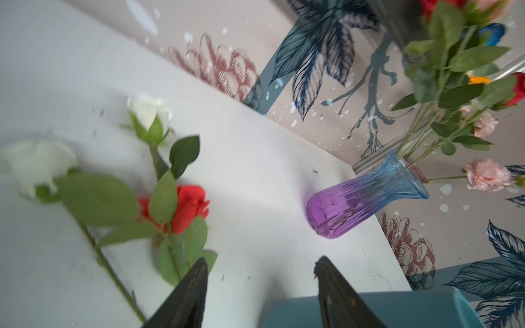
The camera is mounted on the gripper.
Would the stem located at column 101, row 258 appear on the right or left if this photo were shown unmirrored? left
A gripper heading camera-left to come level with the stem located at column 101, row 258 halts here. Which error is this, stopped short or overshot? stopped short
